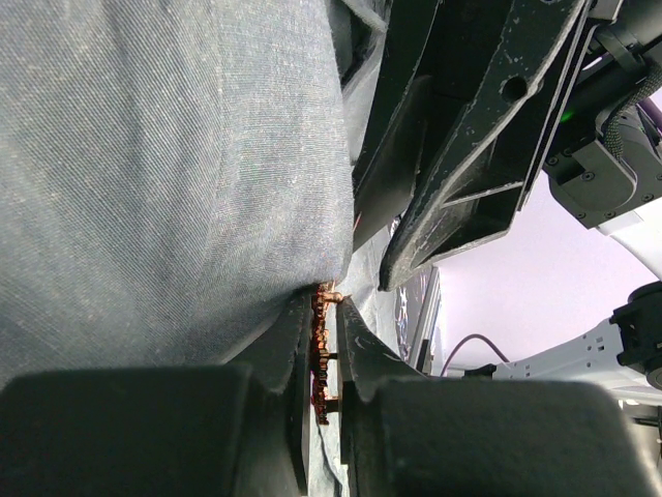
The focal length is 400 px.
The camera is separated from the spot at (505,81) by 13.5 cm.
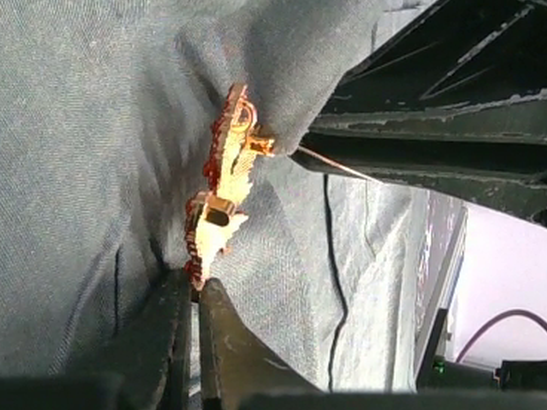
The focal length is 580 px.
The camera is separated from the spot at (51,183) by 10.0 cm.
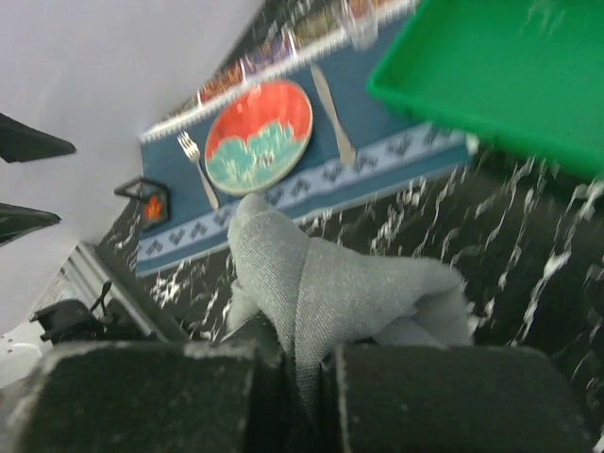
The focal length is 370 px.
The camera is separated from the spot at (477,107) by 49.3 cm.
